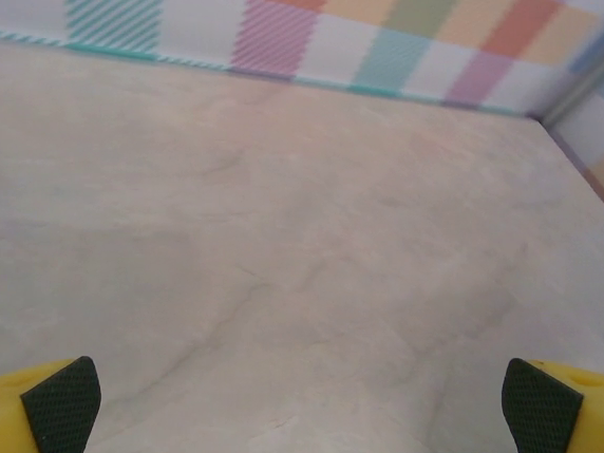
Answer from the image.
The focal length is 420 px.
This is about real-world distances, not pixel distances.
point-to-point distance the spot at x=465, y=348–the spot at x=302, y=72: 38.3 cm
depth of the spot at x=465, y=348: 36.9 cm
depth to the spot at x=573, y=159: 73.8 cm
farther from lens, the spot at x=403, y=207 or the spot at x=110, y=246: the spot at x=403, y=207
